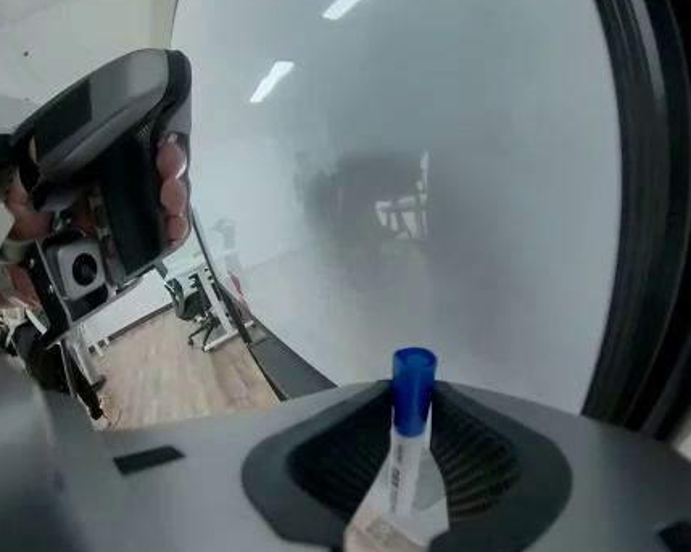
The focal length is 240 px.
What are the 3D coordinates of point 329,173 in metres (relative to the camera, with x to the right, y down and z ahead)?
(-0.012, -0.066, 0.153)

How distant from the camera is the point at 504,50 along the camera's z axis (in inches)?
2.05

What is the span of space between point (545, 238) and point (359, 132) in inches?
4.16

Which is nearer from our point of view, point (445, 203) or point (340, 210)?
point (445, 203)

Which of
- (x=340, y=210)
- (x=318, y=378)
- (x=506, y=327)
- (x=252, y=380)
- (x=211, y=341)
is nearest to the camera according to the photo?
(x=506, y=327)

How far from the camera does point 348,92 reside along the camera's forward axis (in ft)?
0.378

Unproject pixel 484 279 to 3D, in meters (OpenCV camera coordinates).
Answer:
(0.060, 0.002, 0.095)

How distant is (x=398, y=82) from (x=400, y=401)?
14.7 cm

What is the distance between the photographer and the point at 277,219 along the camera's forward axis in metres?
0.246

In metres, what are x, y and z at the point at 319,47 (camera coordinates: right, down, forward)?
(-0.025, -0.139, 0.118)

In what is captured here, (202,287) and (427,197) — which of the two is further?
(202,287)

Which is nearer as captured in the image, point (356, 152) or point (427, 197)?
point (427, 197)

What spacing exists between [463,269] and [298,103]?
0.518ft

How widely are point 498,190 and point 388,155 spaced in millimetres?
57

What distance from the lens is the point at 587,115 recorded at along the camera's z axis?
0.136ft

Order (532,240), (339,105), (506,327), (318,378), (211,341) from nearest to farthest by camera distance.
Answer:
(532,240) → (506,327) → (339,105) → (318,378) → (211,341)

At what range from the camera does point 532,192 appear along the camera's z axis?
0.066 meters

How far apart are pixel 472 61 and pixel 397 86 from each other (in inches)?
1.49

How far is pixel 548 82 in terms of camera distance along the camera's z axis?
0.047m

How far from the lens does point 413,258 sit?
124 mm

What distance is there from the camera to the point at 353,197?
0.466 ft

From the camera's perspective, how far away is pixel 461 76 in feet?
0.224

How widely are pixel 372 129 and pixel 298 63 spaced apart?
0.298 feet
